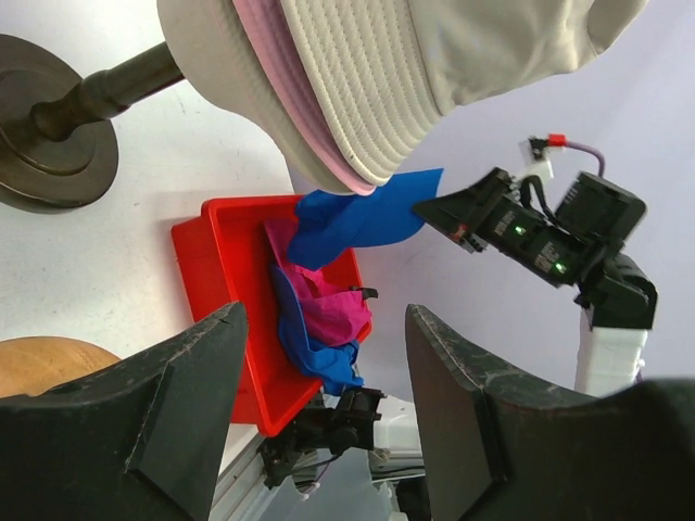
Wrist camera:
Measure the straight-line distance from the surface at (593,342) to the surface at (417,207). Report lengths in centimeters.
25.9 centimetres
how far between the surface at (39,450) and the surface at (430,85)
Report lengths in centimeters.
22.9 centimetres
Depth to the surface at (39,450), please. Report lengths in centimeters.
5.2 centimetres
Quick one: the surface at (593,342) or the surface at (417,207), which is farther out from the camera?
The surface at (417,207)
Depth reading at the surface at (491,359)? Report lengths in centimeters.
9.3 centimetres
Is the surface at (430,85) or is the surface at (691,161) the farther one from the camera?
The surface at (691,161)
